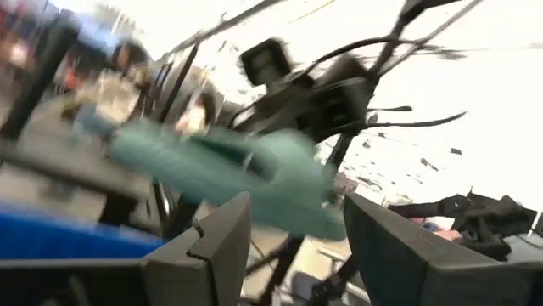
Camera distance of point (x=473, y=53)? A rough figure will do. Reply in plain English.
Answer: The z-distance from the camera to point (x=473, y=53) is 237 cm.
From this vantage point, how far off is point (x=384, y=230)? A rough figure will do. Reply in plain English.
Answer: In camera coordinates, point (x=384, y=230) has a depth of 7 cm.
For this image, determine the depth of point (x=36, y=84). A rough figure will do. Reply in plain English.
Answer: Looking through the camera, point (x=36, y=84) is about 77 cm away.
